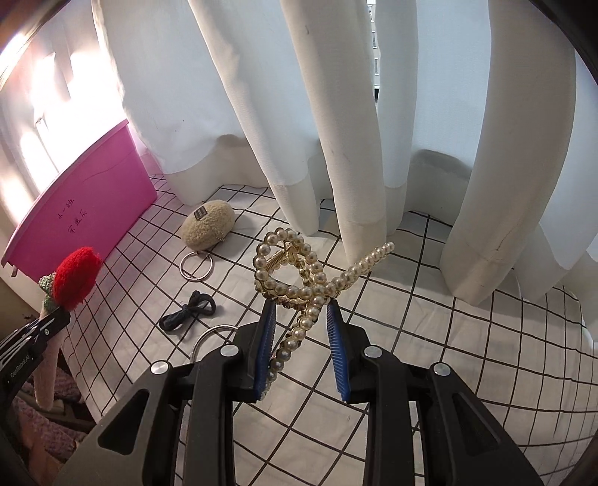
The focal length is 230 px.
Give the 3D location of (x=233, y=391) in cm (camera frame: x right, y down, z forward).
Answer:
(-2.2, 4.5, 6.3)

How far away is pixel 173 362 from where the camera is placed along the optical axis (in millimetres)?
193

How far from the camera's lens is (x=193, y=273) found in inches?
10.32

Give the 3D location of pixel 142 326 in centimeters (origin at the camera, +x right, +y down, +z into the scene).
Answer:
(-19.5, 8.9, 22.4)

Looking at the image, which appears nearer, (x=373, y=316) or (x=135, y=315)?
(x=373, y=316)

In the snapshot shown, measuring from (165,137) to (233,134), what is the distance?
10.5 centimetres

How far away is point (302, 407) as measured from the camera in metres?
0.156

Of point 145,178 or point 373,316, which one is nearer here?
point 373,316

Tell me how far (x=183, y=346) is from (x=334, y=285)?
0.610 ft

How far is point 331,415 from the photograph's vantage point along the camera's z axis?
14.9 cm

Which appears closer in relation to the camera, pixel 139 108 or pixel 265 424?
pixel 265 424

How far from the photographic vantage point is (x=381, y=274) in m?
0.220

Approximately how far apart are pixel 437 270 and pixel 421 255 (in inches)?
0.99

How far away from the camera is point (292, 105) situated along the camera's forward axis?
0.190 metres

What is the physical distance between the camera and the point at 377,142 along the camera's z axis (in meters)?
0.123

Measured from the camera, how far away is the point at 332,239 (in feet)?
0.845

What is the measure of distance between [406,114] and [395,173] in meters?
0.055

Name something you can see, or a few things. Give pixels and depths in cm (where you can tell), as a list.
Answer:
- beige fuzzy pouch [208,228]: 25.6 cm
- pearl hair clip [295,277]
- dark blue hair tie [189,314]
- metal ring [196,265]
